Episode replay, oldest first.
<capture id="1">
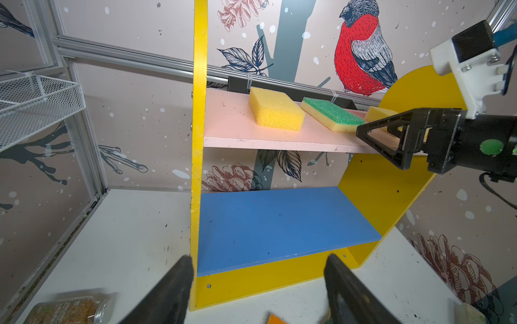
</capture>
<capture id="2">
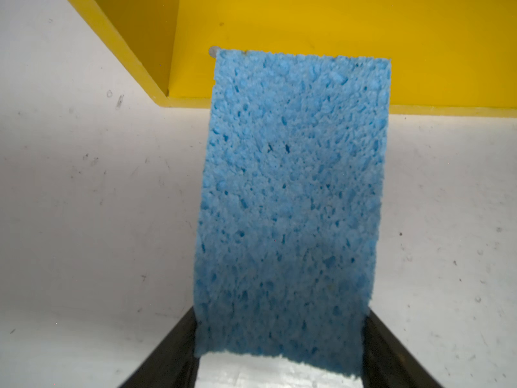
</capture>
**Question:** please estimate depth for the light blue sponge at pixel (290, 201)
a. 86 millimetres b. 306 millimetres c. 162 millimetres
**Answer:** a. 86 millimetres

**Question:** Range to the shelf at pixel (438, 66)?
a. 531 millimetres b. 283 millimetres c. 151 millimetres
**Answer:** c. 151 millimetres

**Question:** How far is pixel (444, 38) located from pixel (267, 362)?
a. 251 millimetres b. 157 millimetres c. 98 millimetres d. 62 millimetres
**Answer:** a. 251 millimetres

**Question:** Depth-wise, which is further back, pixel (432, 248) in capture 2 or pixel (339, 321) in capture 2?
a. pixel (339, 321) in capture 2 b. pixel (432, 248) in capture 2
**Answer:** b. pixel (432, 248) in capture 2

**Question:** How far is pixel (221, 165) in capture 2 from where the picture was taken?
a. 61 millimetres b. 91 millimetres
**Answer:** b. 91 millimetres

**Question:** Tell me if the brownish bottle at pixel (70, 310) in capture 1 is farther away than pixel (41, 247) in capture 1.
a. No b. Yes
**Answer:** a. No

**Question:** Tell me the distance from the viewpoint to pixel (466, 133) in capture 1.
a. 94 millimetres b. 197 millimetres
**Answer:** b. 197 millimetres

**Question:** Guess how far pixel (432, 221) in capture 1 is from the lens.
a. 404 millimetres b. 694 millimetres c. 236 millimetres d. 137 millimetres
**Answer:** b. 694 millimetres

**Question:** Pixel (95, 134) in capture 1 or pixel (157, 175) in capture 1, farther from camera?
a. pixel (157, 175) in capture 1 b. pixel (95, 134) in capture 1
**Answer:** a. pixel (157, 175) in capture 1

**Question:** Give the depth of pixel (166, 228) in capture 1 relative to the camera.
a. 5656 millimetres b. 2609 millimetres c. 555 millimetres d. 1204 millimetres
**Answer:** c. 555 millimetres

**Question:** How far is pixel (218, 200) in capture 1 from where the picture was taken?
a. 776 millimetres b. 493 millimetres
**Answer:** b. 493 millimetres

